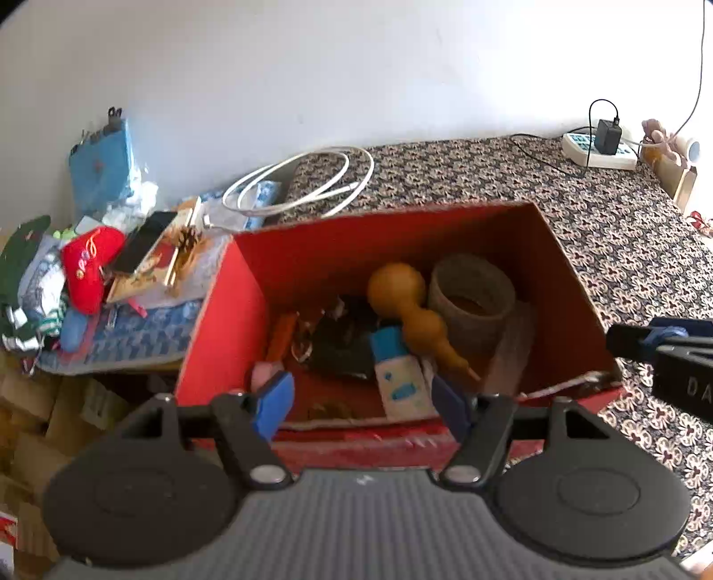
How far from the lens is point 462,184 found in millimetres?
508

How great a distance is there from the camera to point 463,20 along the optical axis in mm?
435

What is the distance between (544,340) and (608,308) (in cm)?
14.5

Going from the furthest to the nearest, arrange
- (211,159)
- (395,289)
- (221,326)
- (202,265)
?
(211,159)
(202,265)
(395,289)
(221,326)

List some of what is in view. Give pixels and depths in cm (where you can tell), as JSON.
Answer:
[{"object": "blue bag", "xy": [100, 165], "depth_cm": 53.4}, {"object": "red cardboard box", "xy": [232, 312], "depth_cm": 28.1}, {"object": "red pouch", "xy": [87, 263], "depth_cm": 43.9}, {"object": "patterned bedspread", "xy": [624, 232], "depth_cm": 39.6}, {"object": "coiled white cable", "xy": [308, 183]}, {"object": "tan gourd", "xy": [408, 304], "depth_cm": 29.5}]

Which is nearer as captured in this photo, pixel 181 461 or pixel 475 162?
pixel 181 461

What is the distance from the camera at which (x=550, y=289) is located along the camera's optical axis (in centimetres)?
25.1

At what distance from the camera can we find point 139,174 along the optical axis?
1.887 ft

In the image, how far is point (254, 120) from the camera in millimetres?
587

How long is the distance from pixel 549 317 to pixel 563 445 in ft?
0.742

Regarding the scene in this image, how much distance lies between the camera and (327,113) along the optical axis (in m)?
0.589

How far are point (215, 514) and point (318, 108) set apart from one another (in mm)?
680

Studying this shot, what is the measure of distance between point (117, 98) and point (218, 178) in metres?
0.337

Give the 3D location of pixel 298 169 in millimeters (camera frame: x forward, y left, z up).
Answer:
(614, 136, 250)

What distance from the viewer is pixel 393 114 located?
0.595 meters

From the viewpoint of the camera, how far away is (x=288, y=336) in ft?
1.150

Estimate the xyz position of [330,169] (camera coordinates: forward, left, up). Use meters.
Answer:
(0.591, 0.069, 0.238)

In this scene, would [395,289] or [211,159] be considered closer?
[395,289]
